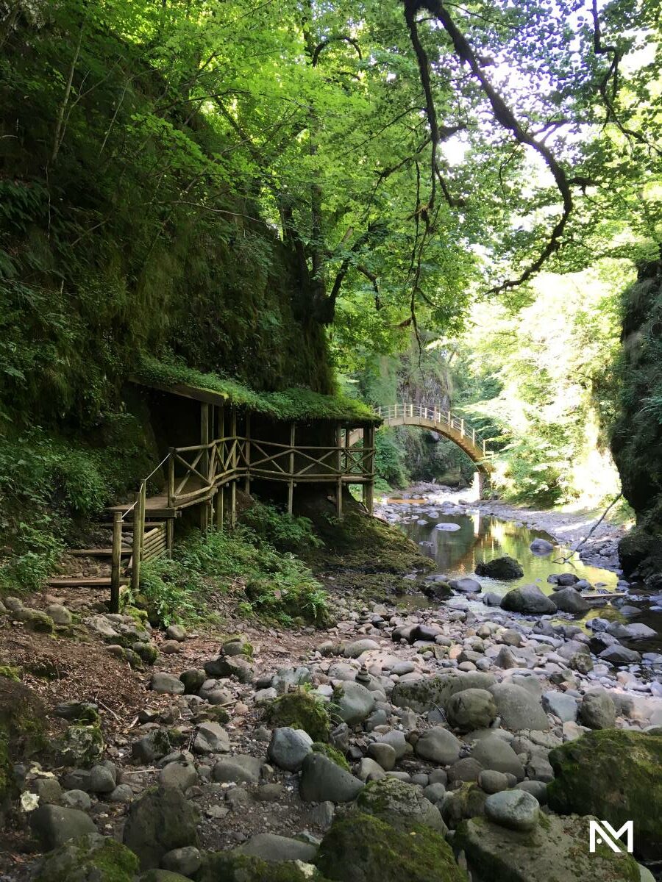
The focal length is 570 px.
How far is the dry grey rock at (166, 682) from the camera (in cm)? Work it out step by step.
Edge pixels: (149, 682), (184, 687)
Actual size: about 27.7 cm
Size in pixels = sqrt((184 - 149)^2 + (687 - 682)^2) = 35 px
Distance = focal length * actual size / size in pixels = 570 * 27.7 / 35 = 451.1 cm
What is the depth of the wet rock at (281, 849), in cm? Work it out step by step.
Edge pixels: (241, 844), (313, 860)
Actual size: about 35.8 cm
Size in pixels = sqrt((313 - 241)^2 + (860 - 844)^2) = 74 px
Distance = focal length * actual size / size in pixels = 570 * 35.8 / 74 = 275.8 cm
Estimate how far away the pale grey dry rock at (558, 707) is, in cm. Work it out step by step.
Edge pixels: (542, 704), (577, 704)
Actual size: about 32.4 cm
Size in pixels = 577 - 542 = 35 px
Distance = focal length * actual size / size in pixels = 570 * 32.4 / 35 = 527.7 cm
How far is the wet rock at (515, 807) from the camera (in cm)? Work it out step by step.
Edge pixels: (484, 810), (540, 810)
Actual size: about 30.3 cm
Size in pixels = 540 - 484 = 56 px
Distance = focal length * actual size / size in pixels = 570 * 30.3 / 56 = 308.4 cm
